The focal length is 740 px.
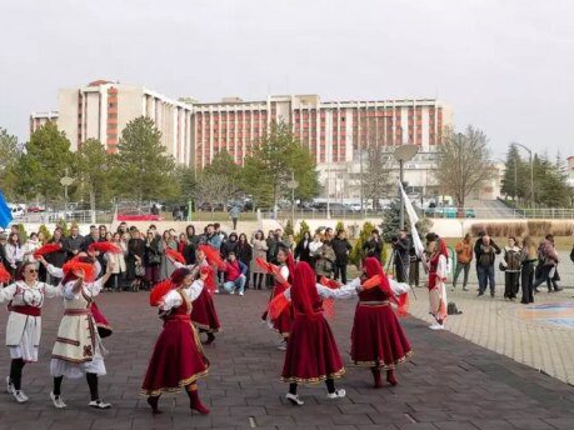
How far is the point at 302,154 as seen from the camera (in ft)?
204

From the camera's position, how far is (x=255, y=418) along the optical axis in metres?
7.60

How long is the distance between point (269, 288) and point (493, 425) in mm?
15398

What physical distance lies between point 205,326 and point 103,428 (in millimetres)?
5066

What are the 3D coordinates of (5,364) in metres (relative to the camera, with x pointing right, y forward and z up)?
(-4.01, 10.22, -2.13)

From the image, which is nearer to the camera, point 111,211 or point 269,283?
point 269,283

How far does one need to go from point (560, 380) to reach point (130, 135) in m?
53.9

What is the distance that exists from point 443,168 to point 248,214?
63.1 ft

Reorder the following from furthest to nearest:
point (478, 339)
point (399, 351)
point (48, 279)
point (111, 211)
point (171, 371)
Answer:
point (111, 211) > point (48, 279) > point (478, 339) > point (399, 351) > point (171, 371)

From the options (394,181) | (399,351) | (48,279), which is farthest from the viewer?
(394,181)

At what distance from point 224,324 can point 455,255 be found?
33.6 feet

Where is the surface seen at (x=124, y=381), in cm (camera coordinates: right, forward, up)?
(-206, 919, -211)

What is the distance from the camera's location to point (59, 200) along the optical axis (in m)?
58.7

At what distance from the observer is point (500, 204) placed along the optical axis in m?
73.9

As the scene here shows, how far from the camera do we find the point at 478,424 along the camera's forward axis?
7.52 m

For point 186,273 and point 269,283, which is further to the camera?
point 269,283

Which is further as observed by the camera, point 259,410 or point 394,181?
point 394,181

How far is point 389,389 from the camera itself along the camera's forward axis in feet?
29.9

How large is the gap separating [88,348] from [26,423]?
39.3 inches

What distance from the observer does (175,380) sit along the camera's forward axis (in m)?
7.47

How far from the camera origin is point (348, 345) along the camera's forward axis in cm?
1236

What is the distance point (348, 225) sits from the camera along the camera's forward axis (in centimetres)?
5112

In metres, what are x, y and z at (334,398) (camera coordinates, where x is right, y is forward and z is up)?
(0.54, 8.53, -2.11)
